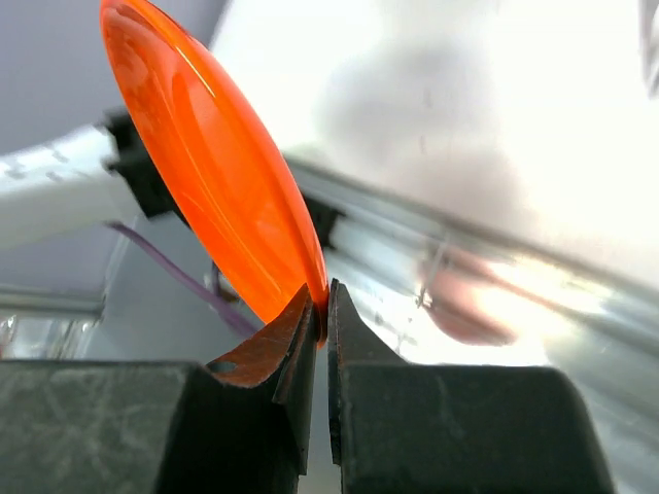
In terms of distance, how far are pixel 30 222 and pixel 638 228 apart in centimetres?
39.8

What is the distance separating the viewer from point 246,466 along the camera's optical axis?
52mm

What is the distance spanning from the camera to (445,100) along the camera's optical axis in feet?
1.030

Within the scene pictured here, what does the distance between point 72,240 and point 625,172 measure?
644 mm

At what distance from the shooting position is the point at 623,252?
222mm

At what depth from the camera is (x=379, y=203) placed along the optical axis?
0.333 m

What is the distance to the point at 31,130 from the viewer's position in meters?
0.494

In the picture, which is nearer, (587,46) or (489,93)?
(587,46)

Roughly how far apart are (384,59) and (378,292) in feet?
0.689

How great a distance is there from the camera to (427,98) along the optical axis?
0.324 meters

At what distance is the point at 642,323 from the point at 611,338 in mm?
16

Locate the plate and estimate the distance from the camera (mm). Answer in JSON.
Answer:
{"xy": [207, 175], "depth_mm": 172}

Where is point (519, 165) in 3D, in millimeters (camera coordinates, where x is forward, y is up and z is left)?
(268, 53, -121)

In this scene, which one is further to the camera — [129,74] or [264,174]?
[129,74]

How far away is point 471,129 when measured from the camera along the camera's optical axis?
0.295m

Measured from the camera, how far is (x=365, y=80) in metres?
0.372

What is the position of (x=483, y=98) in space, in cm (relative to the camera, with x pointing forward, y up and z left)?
(29.4, 10.7, -10.6)

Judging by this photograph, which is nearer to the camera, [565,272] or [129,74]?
[129,74]
